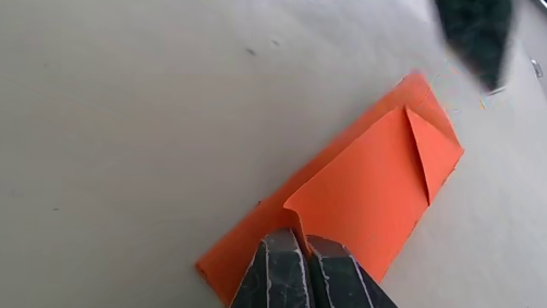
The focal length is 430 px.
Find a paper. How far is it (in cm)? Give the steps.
Position in the image: (368, 180)
Endpoints: (303, 166), (389, 266)
Size in pixels = √((389 − 303)² + (266 − 166)²) = 132 px
True size ≈ 3.9 cm
Depth = focal length × true size / size in pixels = 430 × 3.9 / 132 = 12.7 cm
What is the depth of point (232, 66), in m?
0.131
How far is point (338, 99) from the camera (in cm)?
15.8
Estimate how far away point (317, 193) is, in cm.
11.7
